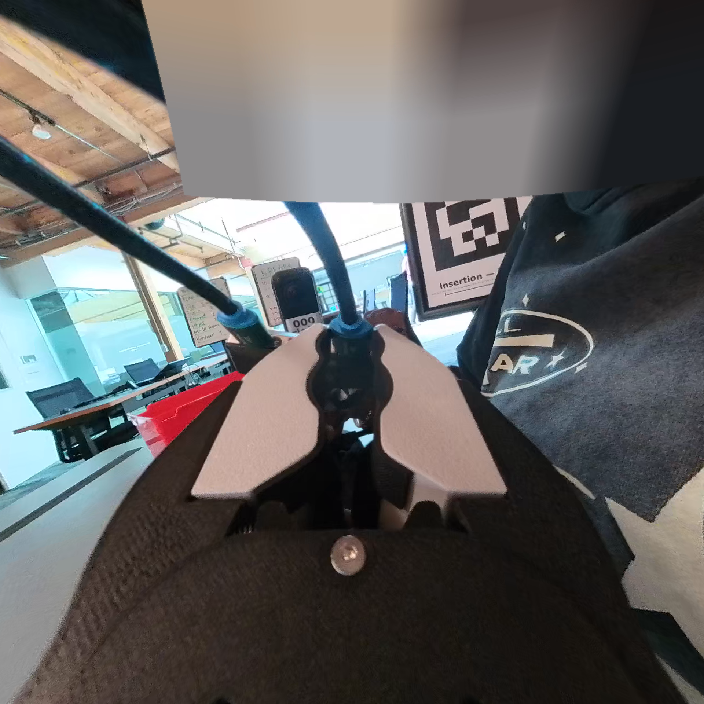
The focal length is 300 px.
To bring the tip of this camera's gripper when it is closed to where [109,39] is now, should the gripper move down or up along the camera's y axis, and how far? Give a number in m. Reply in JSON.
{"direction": "up", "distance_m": 0.033}

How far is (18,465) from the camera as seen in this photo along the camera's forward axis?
12.012 ft

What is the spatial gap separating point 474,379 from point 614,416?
236mm

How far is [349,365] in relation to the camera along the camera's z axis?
13.7 centimetres

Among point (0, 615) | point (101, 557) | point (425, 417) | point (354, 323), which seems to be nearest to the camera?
point (101, 557)

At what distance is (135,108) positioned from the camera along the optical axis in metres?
3.06

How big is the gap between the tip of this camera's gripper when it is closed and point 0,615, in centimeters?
41.7

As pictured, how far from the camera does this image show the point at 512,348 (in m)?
0.20

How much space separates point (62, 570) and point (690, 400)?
50.4 cm

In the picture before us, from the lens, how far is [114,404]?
6.594 ft

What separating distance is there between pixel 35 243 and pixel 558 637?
6.36 meters

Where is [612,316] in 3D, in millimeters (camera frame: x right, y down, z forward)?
(119, -16, 135)

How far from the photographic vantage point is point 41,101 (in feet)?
8.80

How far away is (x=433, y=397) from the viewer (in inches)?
3.42

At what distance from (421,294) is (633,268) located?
18.08 inches

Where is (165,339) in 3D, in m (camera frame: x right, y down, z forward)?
(-2.803, -0.190, 4.441)

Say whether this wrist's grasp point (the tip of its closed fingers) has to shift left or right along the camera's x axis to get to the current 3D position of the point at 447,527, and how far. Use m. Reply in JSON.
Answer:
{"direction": "right", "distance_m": 0.021}

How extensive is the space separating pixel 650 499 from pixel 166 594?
0.13 m

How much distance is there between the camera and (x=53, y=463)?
405.1 centimetres

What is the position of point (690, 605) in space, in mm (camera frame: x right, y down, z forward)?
(90, 67, 79)

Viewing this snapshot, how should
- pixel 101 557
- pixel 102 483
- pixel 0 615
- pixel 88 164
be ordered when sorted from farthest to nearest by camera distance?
pixel 88 164, pixel 102 483, pixel 0 615, pixel 101 557

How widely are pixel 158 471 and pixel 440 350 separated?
337.4 cm

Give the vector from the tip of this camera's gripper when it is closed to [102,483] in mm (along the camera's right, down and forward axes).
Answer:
(-449, 247, 389)

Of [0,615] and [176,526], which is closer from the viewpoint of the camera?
[176,526]

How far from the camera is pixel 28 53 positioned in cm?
208.1

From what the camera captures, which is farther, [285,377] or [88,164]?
[88,164]

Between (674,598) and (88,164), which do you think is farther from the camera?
(88,164)
